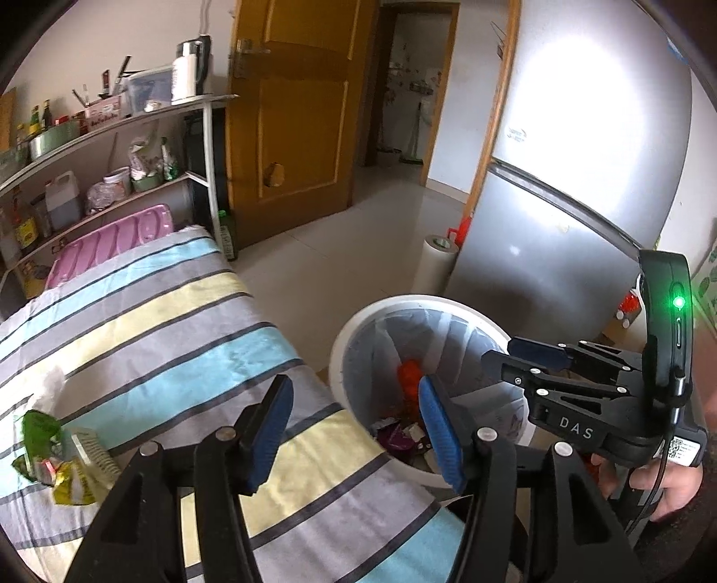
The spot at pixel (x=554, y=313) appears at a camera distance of 59.1 centimetres.
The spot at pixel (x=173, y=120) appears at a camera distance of 81.9 centimetres.
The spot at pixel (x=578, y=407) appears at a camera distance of 9.7 centimetres.
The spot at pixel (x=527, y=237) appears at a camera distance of 56.7 centimetres.
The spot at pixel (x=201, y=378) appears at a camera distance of 18.9 centimetres.
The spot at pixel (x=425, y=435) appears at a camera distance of 35.1 centimetres.
